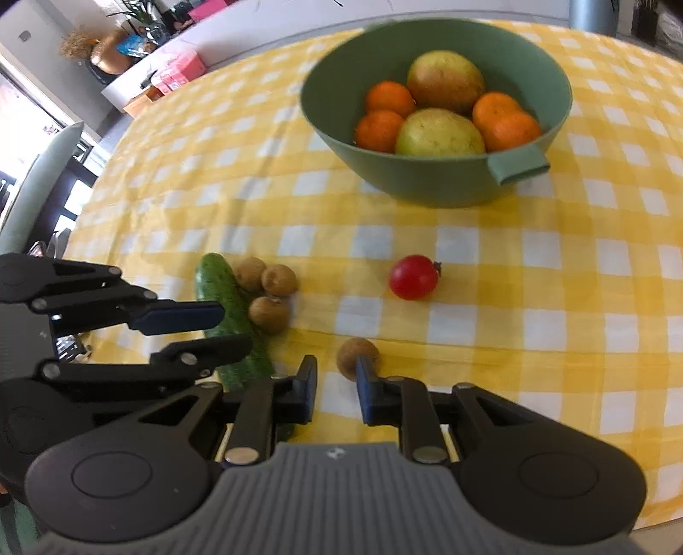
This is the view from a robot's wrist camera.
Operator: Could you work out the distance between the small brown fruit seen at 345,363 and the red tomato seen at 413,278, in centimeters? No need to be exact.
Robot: Somewhere around 7cm.
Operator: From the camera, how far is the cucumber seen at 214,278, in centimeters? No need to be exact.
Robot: Roughly 23cm from the viewpoint.
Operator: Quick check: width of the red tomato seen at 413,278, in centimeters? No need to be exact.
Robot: roughly 3cm
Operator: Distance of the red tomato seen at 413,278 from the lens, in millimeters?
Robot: About 194mm from the camera.
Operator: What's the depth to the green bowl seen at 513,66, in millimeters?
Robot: 193mm, roughly.
